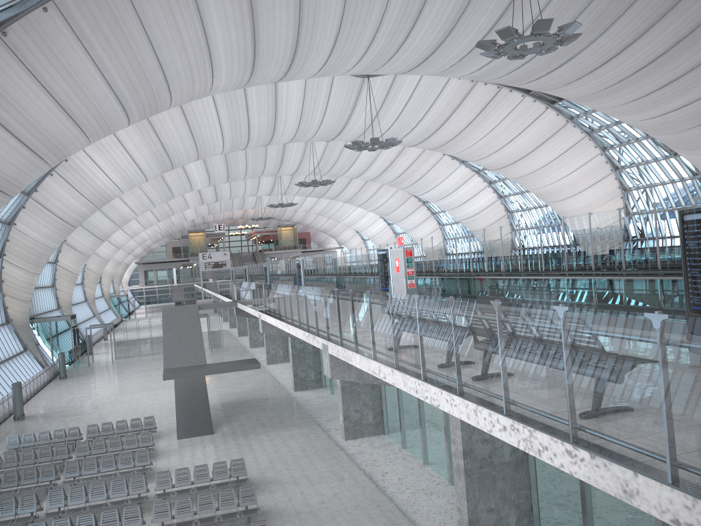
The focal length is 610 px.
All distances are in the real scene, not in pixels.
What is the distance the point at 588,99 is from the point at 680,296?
1255 inches

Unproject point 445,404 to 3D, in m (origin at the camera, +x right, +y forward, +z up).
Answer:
(1.07, 6.88, -1.60)

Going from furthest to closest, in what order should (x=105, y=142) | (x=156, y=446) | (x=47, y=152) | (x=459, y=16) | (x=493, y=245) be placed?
(x=105, y=142)
(x=459, y=16)
(x=47, y=152)
(x=156, y=446)
(x=493, y=245)

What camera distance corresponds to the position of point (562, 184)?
53.4m

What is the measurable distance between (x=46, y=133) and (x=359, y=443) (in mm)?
17656

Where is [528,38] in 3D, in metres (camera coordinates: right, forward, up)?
(6.56, 22.35, 8.28)

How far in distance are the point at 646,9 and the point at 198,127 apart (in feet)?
92.2

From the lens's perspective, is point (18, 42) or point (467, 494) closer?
point (467, 494)

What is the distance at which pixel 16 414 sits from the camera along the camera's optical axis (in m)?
29.9

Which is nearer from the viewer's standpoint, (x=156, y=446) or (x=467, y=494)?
(x=467, y=494)

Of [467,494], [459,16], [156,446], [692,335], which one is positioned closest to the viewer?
[692,335]

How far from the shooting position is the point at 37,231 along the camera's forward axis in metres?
40.9

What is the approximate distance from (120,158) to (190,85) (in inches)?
607

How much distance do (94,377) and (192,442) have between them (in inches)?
856

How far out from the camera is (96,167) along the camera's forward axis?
40.4 metres

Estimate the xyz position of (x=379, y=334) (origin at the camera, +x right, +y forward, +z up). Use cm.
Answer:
(43, 891, -105)

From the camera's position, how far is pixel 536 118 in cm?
4772

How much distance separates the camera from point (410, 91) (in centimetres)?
4446

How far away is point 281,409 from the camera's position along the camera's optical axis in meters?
28.0

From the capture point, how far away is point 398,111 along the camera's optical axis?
1827 inches

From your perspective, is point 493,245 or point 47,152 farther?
point 47,152

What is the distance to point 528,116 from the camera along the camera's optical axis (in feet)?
156

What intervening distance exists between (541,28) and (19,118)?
781 inches
